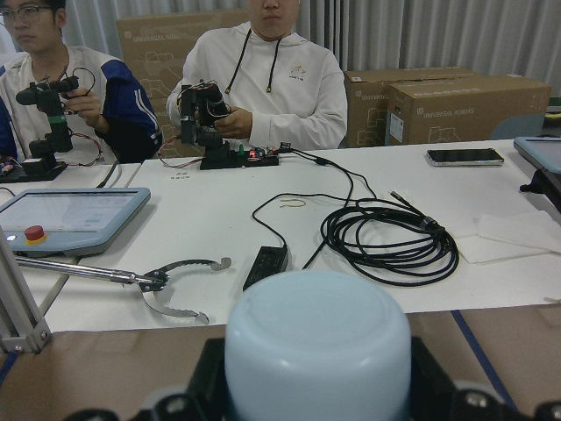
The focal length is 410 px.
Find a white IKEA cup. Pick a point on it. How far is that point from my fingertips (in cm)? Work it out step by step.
Where the fingertips would meet: at (312, 357), depth ≈ 16.0 cm
White IKEA cup: at (318, 341), depth ≈ 11.2 cm
Ahead = object depth - fingertip depth = 11.2 - 16.0 = -4.8 cm
Right of the fingertips ≈ -0.2 cm
Down from the fingertips ≈ -2.2 cm
Total distance = sqrt(ahead^2 + right^2 + down^2) = sqrt((-4.8)^2 + (-0.2)^2 + (-2.2)^2) = 5.3 cm
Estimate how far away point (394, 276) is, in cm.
63.0
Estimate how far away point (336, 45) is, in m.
3.048
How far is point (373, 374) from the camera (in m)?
0.107
